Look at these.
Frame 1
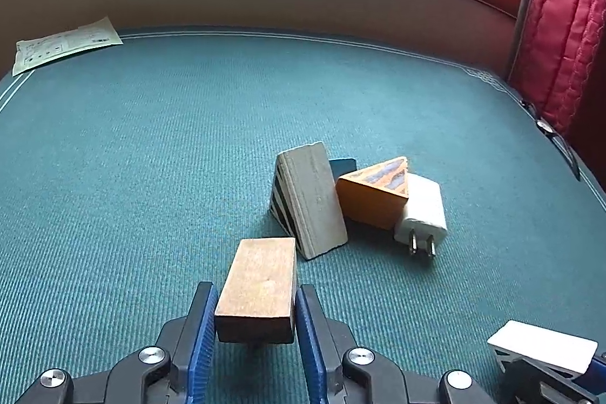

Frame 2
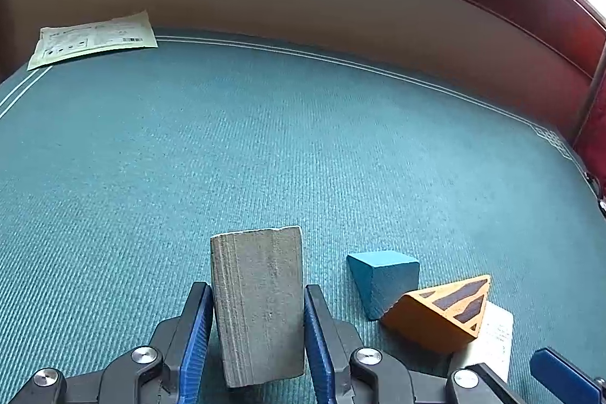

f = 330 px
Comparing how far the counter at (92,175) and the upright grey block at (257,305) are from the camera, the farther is the counter.
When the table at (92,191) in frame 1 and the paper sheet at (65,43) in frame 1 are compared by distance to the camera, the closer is the table.
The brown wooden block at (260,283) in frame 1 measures 2.7 cm across.
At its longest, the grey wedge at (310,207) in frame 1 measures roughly 5.9 cm.
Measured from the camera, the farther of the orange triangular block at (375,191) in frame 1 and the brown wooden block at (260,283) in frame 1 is the orange triangular block.
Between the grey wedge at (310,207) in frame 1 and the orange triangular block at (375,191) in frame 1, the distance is 3.8 cm.
